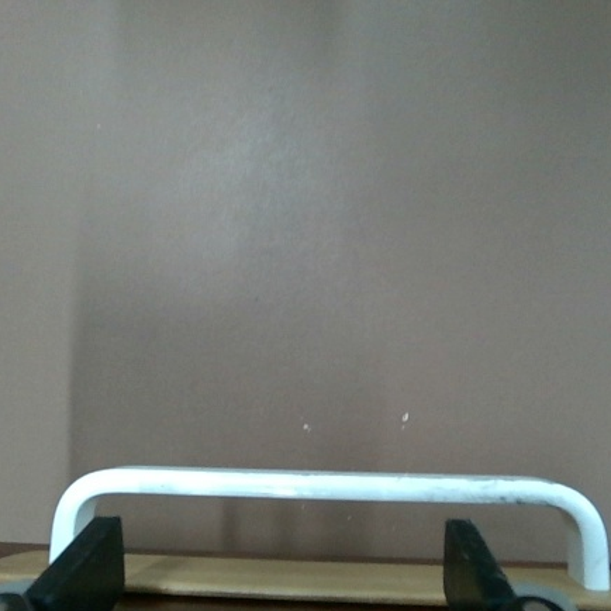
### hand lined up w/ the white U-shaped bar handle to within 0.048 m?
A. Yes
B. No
B

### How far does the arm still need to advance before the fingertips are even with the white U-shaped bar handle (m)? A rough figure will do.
0.01 m

